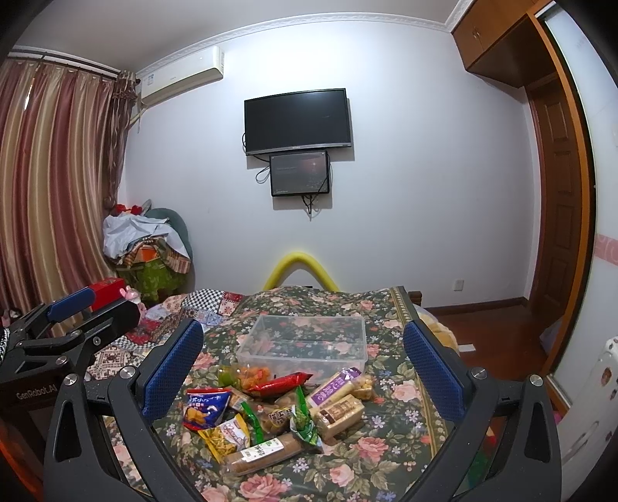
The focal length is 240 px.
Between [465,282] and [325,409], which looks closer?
[325,409]

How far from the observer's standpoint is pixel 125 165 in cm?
176.5

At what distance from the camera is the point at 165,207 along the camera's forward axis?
178.9 cm

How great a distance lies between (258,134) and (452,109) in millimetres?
1458

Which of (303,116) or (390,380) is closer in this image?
(390,380)

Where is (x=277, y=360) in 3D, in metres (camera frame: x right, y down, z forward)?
(-0.045, 0.195, 0.419)

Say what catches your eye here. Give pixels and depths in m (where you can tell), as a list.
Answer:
- clear box (305, 340)
- blue bag (205, 409): 0.322 m
- biscuit roll (266, 451): 0.245 m

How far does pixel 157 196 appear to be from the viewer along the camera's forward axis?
1781 millimetres

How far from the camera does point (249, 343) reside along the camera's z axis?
48.6 cm

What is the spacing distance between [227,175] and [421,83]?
1.644m

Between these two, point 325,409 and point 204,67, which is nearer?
point 325,409

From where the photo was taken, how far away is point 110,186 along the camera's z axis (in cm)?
156.6

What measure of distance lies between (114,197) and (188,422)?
2191 mm

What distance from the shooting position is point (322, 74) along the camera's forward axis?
1357mm

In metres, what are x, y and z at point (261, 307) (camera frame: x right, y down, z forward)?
(-0.139, 0.177, 0.801)

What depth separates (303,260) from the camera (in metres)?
1.695

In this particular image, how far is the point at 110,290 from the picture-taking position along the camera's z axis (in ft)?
3.021

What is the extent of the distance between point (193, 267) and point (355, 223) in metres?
1.345
